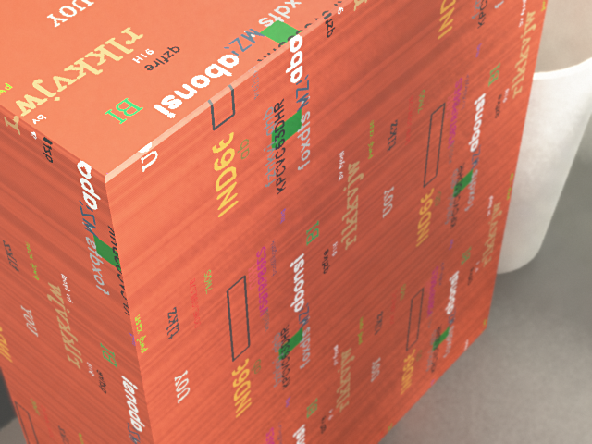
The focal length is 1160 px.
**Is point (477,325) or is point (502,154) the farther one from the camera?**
Point (477,325).

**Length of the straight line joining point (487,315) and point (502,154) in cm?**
Roughly 9.2 cm.

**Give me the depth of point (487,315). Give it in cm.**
Roughly 43.0 cm.

